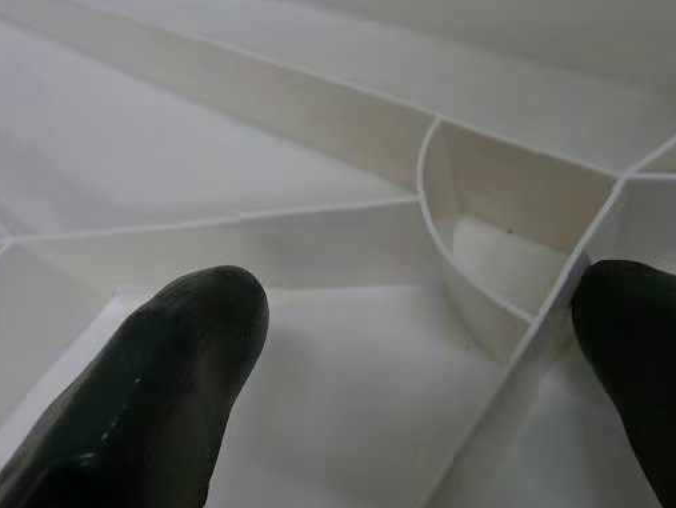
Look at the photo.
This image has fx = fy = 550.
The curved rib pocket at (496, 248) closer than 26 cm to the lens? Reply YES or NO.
YES.

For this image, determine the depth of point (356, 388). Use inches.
It's 4.6 in away.

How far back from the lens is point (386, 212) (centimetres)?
I'd estimate 11.4 cm.

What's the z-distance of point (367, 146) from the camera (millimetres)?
144 mm, roughly.

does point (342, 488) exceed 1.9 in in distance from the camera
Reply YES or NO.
YES.

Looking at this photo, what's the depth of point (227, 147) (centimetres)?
Approximately 18.2 cm.

